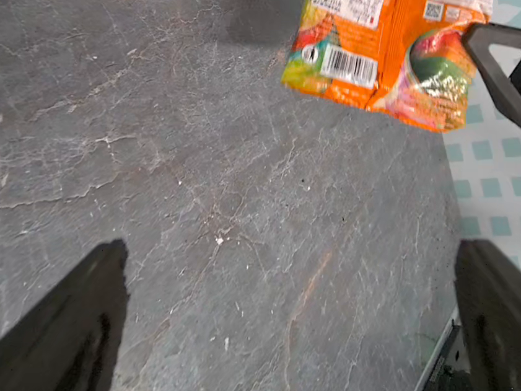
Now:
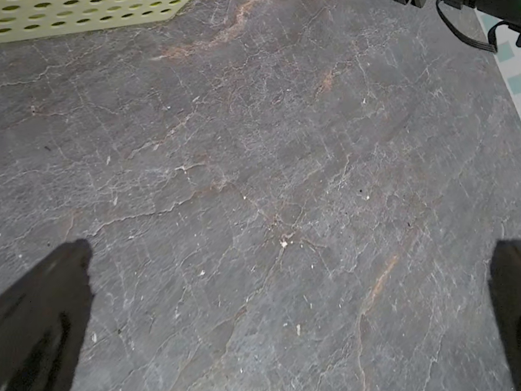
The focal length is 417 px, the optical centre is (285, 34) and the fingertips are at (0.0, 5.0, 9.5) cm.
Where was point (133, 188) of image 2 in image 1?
[33, 162]
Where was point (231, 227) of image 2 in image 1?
[160, 220]
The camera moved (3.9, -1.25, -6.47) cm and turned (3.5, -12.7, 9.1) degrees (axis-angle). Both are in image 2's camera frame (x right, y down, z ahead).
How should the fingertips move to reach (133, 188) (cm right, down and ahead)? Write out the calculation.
In image 1: (33, 162)
Lens distortion: small
Corrected for the turn = (33, 162) rotated by (-3.5, 12.7, -9.1) degrees = (164, 206)
Disparity in x = 164 - 133 = 31 px
Pixels from centre = 164 - 285 = -121 px
Depth = (focal length × move right - pixels from centre × move ahead) / disparity = (417 × 3.9 - (-121) × (-6.47)) / 31 = (1626.3 - 782.87) / 31 = 843.43 / 31 = 27.2 cm
Right of the camera ≈ -10.0 cm
Down from the camera ≈ 9.5 cm
Offset = (right, down, depth) - fingertips = (-10.0, 9.5, 27.2) - (0.0, 5.0, 9.5) = (-10.0, 4.5, 17.7) cm
Would the fingertips close on that exact spot? no
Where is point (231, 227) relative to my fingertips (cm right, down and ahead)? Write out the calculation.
In image 1: (160, 220)
Lens distortion: small
Corrected for the turn = (160, 220) rotated by (-3.5, 12.7, -9.1) degrees = (286, 255)
Disparity in x = 286 - 231 = 55 px
Pixels from centre = 286 - 285 = 1 px
Depth = (focal length × move right - pixels from centre × move ahead) / disparity = (417 × 3.9 - 1 × (-6.47)) / 55 = (1626.3 - (-6.47)) / 55 = 1632.77 / 55 = 29.7 cm
Right of the camera ≈ -3.9 cm
Down from the camera ≈ 13.0 cm
Offset = (right, down, depth) - fingertips = (-3.9, 13.0, 29.7) - (0.0, 5.0, 9.5) = (-3.9, 8.0, 20.2) cm
Would the fingertips close on that exact spot? no
